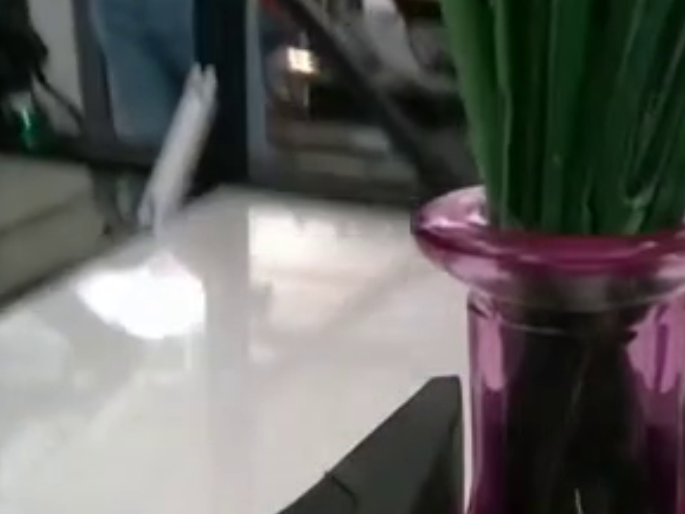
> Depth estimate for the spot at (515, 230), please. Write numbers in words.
Eight centimetres
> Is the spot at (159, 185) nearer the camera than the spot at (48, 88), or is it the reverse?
The spot at (159, 185)
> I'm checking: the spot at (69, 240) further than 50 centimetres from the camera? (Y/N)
Y
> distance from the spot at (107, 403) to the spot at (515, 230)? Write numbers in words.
Thirty-nine centimetres
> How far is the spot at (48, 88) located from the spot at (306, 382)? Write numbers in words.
Forty-nine centimetres
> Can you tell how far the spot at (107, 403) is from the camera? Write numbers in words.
Forty-four centimetres
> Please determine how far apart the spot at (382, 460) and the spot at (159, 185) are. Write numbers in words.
Sixty-four centimetres
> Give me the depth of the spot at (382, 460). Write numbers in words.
Eight centimetres
